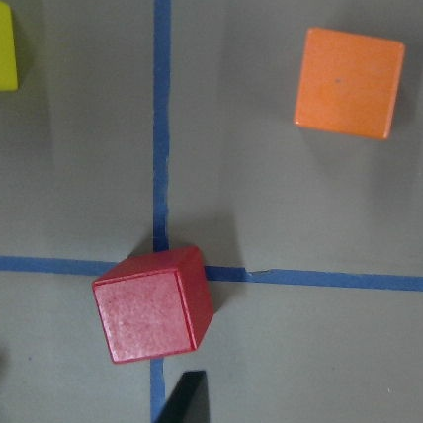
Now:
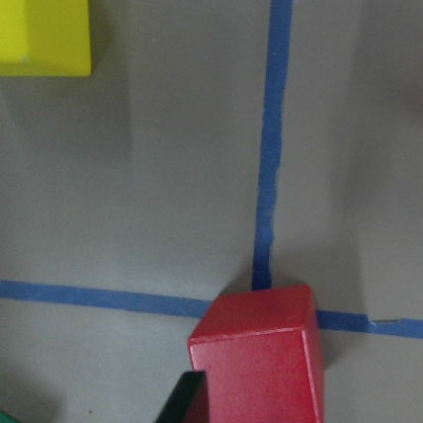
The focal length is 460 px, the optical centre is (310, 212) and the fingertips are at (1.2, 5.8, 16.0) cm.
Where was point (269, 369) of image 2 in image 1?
[153, 302]
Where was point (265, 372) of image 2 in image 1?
[151, 304]
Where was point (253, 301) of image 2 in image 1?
[150, 259]
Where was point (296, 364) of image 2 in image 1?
[173, 296]
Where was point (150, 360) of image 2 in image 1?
[76, 312]
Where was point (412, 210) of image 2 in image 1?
[273, 184]
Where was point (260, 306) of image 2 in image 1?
[154, 261]
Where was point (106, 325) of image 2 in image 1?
[39, 286]
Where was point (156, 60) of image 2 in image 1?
[68, 77]
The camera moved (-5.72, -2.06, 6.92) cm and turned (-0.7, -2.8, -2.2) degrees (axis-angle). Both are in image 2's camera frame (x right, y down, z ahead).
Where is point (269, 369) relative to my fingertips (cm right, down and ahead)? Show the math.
Match in image 1: (153, 302)
Lens distortion: small
With the camera's turn undone = (153, 302) rotated by (0.7, 2.8, 2.2) degrees = (175, 289)
Disparity in x = 175 - 269 = -94 px
Pixels from centre = 175 - 310 = -135 px
Depth = (focal length * move right - pixels from centre * move ahead) / disparity = (460 * (-5.72) - (-135) * 6.92) / (-94) = (-2631.2 - (-934.2)) / (-94) = -1697 / (-94) = 18.1 cm
Right of the camera = (x - centre x) * depth / focal length = (269 - 310) * 18.1 / 460 = -1.6 cm
Down from the camera = (y - centre y) * depth / focal length = (369 - 212) * 18.1 / 460 = 6.2 cm
From the fingertips = (right, down, depth) - fingertips = (-1.6, 6.2, 18.1) - (1.2, 5.8, 16.0) = (-2.8, 0.4, 2.1) cm
Would the fingertips close on that exact spot? no
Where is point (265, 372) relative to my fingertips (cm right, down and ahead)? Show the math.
Match in image 1: (151, 304)
Lens distortion: small
With the camera's turn undone = (151, 304) rotated by (0.7, 2.8, 2.2) degrees = (173, 291)
Disparity in x = 173 - 265 = -92 px
Pixels from centre = 173 - 310 = -137 px
Depth = (focal length * move right - pixels from centre * move ahead) / disparity = (460 * (-5.72) - (-137) * 6.92) / (-92) = (-2631.2 - (-948.04)) / (-92) = -1683.16 / (-92) = 18.3 cm
Right of the camera = (x - centre x) * depth / focal length = (265 - 310) * 18.3 / 460 = -1.8 cm
Down from the camera = (y - centre y) * depth / focal length = (372 - 212) * 18.3 / 460 = 6.4 cm
From the fingertips = (right, down, depth) - fingertips = (-1.8, 6.4, 18.3) - (1.2, 5.8, 16.0) = (-3.0, 0.6, 2.3) cm
Would the fingertips close on that exact spot? no
